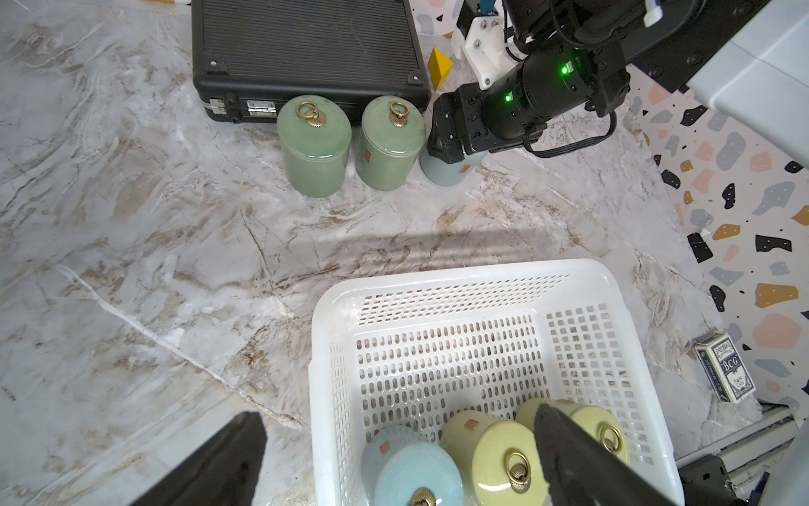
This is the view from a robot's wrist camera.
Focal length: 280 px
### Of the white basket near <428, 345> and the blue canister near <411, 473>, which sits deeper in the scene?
white basket

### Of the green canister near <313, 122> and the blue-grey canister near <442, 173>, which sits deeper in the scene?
blue-grey canister

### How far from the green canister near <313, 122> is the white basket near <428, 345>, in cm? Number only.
27.7

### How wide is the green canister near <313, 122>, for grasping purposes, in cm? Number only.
7.2

